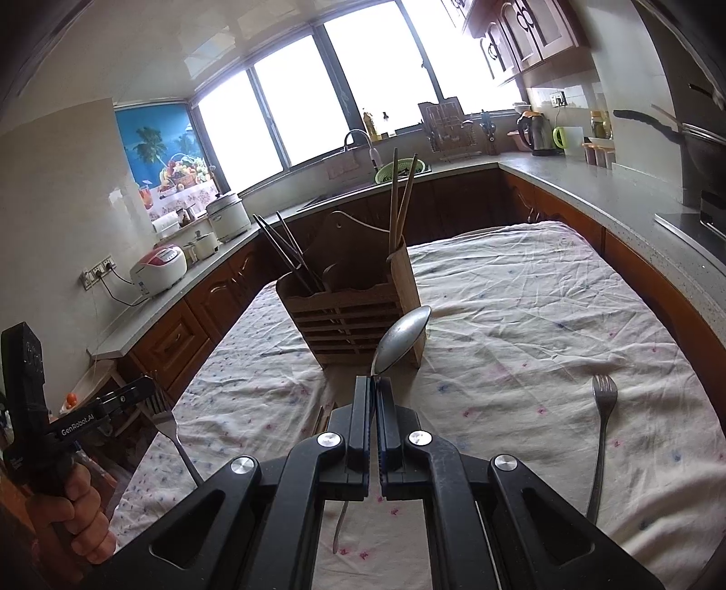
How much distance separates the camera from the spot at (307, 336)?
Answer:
It's roughly 35.3 cm from the lens.
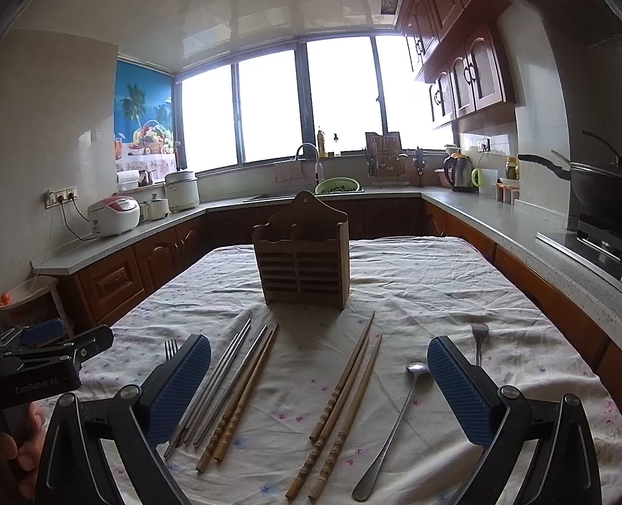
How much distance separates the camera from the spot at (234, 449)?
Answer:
It's roughly 18.4 cm from the lens.
